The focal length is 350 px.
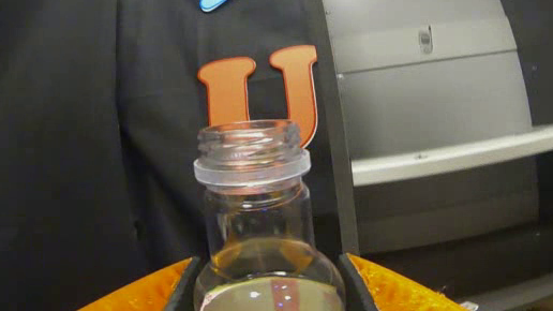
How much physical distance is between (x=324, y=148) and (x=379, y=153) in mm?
188

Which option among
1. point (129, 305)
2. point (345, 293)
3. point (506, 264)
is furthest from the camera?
point (506, 264)

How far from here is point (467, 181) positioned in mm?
494

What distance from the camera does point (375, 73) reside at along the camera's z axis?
536 millimetres

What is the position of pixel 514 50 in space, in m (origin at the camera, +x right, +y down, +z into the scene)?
(0.434, -0.197, 0.474)

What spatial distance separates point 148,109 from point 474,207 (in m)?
0.77

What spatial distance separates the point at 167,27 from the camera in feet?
2.74

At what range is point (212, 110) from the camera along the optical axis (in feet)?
2.62

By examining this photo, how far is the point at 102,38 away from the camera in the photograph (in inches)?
30.05

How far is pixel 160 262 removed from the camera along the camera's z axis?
84.4cm

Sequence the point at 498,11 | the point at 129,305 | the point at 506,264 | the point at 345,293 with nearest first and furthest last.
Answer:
the point at 129,305
the point at 345,293
the point at 506,264
the point at 498,11

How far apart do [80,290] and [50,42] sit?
692 mm

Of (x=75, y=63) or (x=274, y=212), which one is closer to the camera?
(x=274, y=212)

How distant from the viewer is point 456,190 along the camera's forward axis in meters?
0.50

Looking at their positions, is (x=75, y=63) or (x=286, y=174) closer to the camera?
(x=286, y=174)

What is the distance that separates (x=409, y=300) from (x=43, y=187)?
2.598 feet

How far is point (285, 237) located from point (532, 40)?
0.57m

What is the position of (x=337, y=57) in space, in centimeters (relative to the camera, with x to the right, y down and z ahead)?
(10.4, -18.9, 54.9)

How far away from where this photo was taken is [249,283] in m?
0.11

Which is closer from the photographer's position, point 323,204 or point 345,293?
point 345,293

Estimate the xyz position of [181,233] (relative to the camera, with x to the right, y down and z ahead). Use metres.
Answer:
(-0.241, 0.231, 0.828)

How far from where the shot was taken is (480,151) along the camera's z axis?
0.26 m

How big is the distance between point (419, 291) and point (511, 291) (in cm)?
31.2
